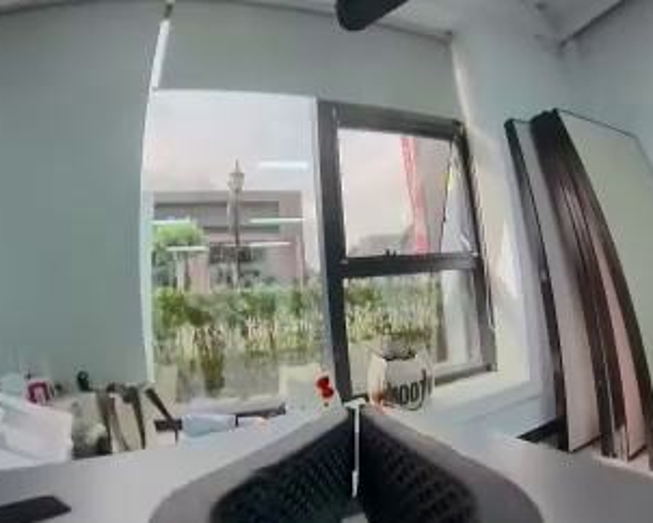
Prompt: How far does the spot at (394, 111) lie from the point of view of this shot in m? Use a full sentence.
Response: The distance between the camera and the spot at (394, 111) comes out to 2.00 m.

Prompt: Which object has the greater depth, the spot at (87, 184) or the spot at (431, 184)? Use a full sentence.
Response: For the spot at (87, 184) versus the spot at (431, 184), the deeper object is the spot at (431, 184).

Prompt: Estimate the real-world distance between the spot at (431, 184) and the spot at (541, 31). [m] Use a full sentence.
Response: Measured in 3D, the distance from the spot at (431, 184) to the spot at (541, 31) is 1.85 m.

Prompt: distance camera the spot at (325, 221)
[m] Use a full sentence.
Response: The spot at (325, 221) has a depth from the camera of 1.82 m.

Prompt: Give the 3D distance separating the spot at (87, 184) and the spot at (394, 111). [m] Use a full sentence.
Response: Taking depth into account, the spot at (87, 184) and the spot at (394, 111) are 1.89 m apart.

Prompt: Estimate how far the spot at (325, 221) lies from the spot at (457, 258) in the physical scene. [m] Use a full sentence.
Response: In the real scene, the spot at (457, 258) and the spot at (325, 221) are separated by 0.89 m, point to point.

Prompt: Find the depth of the spot at (416, 266). [m] Use a full sentence.
Response: The scene depth at the spot at (416, 266) is 1.93 m.

Prompt: I'd like the distance from the camera to the spot at (457, 258). [m] Use a full sentence.
Response: In camera coordinates, the spot at (457, 258) has a depth of 2.00 m.

